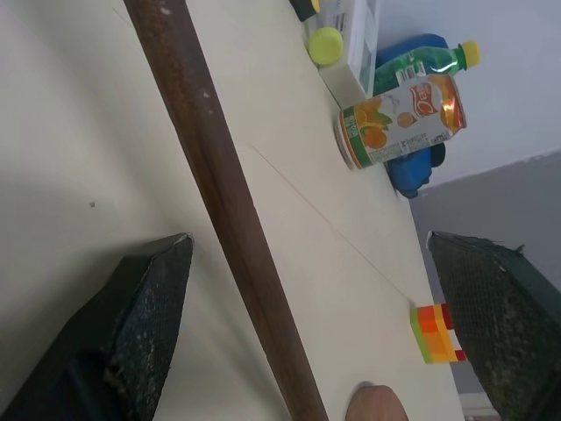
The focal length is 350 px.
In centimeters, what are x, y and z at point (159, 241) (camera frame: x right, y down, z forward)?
(-3.4, 0.8, 9.7)

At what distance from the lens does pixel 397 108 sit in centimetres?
31.5

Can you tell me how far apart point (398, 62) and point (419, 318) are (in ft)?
1.022

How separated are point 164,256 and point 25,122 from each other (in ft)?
0.151

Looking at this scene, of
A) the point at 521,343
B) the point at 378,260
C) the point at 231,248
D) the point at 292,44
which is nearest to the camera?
the point at 521,343

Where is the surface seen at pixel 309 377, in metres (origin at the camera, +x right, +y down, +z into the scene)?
(0.009, 0.052, 0.110)

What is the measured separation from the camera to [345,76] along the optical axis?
13.96 inches

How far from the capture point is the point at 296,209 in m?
0.207

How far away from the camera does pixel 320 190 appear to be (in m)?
0.257

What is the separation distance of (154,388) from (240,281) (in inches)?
1.30

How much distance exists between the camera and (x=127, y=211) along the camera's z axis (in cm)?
9.8

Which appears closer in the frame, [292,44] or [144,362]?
[144,362]

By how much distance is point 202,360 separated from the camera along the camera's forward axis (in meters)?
0.105

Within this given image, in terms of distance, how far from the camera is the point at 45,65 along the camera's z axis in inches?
3.50

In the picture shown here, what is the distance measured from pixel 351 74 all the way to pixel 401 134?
8.6cm

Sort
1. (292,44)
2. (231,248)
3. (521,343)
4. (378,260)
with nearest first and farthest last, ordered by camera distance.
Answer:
(521,343) < (231,248) < (292,44) < (378,260)

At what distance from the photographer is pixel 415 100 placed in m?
0.309

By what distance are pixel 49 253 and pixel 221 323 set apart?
0.194ft

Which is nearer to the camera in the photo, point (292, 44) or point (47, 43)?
point (47, 43)

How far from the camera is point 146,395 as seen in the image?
2.61 inches

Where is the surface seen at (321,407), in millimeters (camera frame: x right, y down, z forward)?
(13, 65, 116)

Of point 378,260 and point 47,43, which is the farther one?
point 378,260

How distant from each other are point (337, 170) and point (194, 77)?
0.827ft
